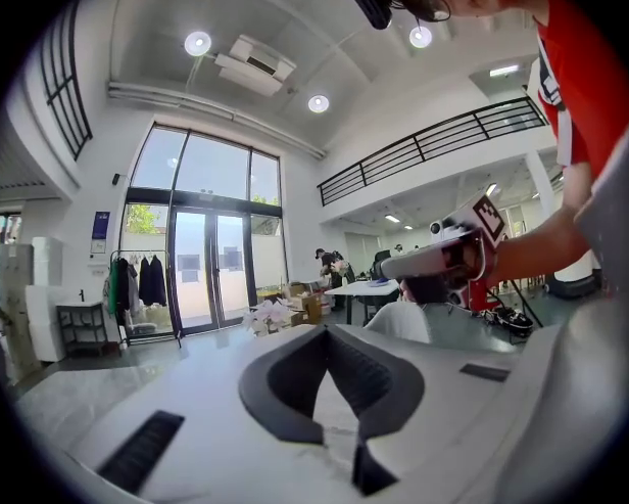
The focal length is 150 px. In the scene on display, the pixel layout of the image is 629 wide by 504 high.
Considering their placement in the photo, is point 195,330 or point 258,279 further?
point 258,279

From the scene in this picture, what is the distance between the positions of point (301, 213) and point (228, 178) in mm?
1824

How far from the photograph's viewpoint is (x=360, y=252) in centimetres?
551.0

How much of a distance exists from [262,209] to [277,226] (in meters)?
0.510

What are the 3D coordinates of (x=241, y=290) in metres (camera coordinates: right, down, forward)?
(-1.390, 0.741, 2.753)

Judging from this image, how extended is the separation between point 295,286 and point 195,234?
2.058 m

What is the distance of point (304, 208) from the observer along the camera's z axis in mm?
3800

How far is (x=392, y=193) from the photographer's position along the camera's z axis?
2.676 meters

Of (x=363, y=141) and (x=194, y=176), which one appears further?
(x=363, y=141)

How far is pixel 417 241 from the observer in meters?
5.648

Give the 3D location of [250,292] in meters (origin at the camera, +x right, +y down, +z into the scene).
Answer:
(-1.229, 0.789, 2.816)

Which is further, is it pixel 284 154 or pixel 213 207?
pixel 284 154

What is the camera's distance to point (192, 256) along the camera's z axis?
225.8 cm

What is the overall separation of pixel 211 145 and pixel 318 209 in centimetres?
296.8

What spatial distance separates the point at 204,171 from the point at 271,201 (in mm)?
1551

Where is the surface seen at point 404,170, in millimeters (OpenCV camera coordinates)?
(1677, -1522, 2447)

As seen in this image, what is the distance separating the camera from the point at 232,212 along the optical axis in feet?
9.133

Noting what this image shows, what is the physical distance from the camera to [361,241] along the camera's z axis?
567.0 centimetres

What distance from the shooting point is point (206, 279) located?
236.8 centimetres

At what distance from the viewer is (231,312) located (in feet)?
8.368

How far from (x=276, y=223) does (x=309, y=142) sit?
8.908ft
